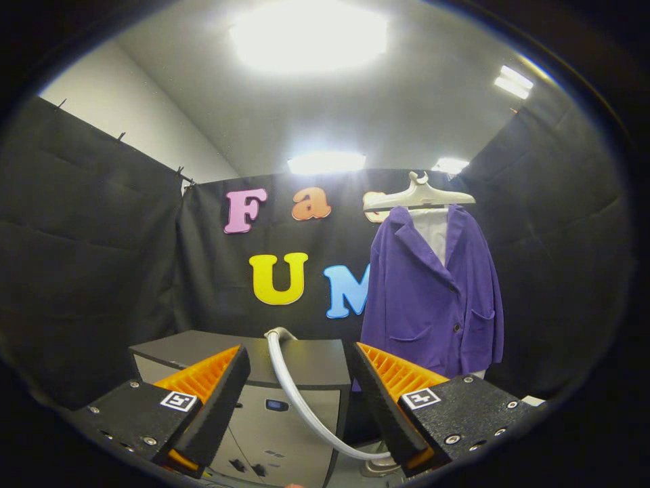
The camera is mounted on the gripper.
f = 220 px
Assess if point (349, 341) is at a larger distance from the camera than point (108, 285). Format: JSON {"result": true}
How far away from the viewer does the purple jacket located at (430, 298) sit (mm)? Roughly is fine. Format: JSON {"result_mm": 520}
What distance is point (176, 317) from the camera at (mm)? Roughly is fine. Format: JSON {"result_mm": 917}
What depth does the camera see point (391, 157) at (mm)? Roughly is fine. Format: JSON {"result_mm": 3001}
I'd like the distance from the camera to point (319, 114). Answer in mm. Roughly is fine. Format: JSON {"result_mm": 1980}
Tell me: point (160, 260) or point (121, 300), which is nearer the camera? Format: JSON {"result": "point (121, 300)"}
